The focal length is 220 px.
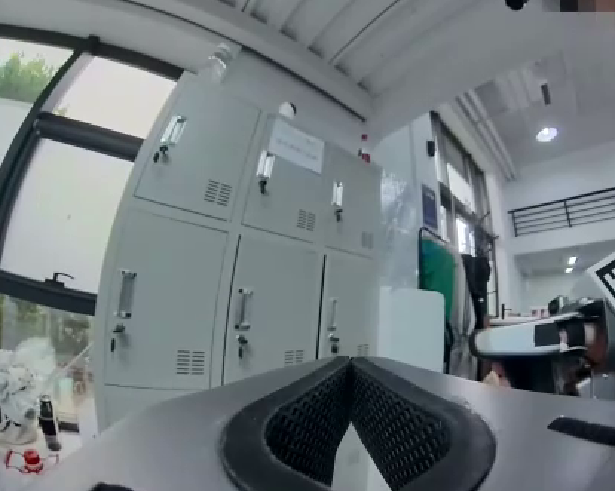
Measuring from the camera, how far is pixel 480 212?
410.0cm

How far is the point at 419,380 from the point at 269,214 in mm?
654

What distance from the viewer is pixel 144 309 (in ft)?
1.579

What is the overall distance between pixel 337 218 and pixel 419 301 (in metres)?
0.568

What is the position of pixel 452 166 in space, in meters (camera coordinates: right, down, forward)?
(2.673, -1.512, 3.562)

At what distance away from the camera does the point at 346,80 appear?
1.526 metres

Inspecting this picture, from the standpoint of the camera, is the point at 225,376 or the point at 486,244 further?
the point at 486,244

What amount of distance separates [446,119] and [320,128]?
370.0cm

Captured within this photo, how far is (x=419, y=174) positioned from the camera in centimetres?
211.7

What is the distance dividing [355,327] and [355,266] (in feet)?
0.756

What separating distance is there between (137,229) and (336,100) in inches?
65.89

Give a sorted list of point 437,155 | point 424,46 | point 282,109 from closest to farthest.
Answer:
point 282,109, point 424,46, point 437,155

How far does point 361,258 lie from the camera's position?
0.864 m

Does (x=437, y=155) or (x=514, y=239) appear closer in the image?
(x=437, y=155)

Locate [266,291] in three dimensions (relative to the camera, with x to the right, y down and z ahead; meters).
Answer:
(-0.119, 0.132, 0.647)

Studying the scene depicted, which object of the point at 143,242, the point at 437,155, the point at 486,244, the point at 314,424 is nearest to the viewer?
the point at 314,424

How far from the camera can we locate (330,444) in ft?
0.264

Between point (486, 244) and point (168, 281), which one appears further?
point (486, 244)

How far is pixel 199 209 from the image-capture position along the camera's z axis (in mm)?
587

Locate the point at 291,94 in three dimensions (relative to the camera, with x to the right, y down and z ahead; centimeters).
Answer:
(-13.3, -102.5, 137.7)

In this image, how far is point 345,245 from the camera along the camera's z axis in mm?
831

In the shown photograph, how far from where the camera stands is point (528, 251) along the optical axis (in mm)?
3925

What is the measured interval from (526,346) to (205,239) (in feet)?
2.132
